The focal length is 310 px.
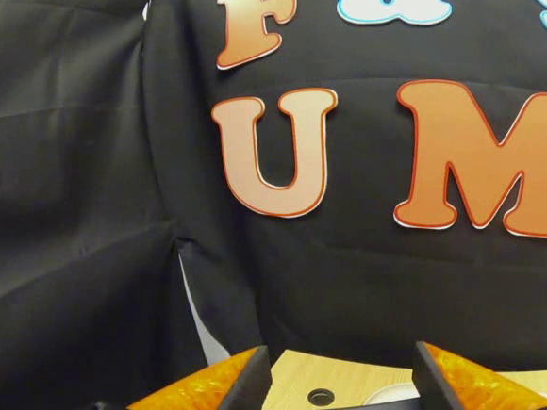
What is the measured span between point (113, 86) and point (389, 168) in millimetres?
767

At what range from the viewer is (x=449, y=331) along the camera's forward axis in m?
0.51

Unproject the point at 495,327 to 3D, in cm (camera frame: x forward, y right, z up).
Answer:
(45.5, 45.4, -29.2)

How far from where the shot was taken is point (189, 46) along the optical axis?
28.75 inches

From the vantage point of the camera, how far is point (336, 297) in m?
0.65

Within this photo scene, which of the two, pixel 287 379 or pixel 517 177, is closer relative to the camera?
pixel 517 177

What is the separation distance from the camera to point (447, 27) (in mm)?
394

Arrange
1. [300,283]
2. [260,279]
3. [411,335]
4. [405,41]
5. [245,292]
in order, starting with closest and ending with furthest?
[405,41]
[411,335]
[300,283]
[260,279]
[245,292]

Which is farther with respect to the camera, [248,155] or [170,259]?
[170,259]

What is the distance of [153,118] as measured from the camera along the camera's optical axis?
31.54 inches

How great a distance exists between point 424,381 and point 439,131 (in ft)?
1.54

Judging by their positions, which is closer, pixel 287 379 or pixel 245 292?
pixel 287 379

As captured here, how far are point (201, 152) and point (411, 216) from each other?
1.831 ft

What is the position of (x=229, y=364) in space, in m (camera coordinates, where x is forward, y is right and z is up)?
(0.127, -0.025, -0.086)

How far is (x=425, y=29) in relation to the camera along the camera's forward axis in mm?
417

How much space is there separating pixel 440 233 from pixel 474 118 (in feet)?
0.81

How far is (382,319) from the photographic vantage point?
0.60m

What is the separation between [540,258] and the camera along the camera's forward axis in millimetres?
385

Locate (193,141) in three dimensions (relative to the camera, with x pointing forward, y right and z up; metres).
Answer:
(0.785, -0.220, 0.193)

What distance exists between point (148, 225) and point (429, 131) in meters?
0.73

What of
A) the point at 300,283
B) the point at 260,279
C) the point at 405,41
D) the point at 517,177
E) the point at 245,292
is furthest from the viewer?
the point at 245,292

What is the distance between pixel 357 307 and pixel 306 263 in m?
0.17

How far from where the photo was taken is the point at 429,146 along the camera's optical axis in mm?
464
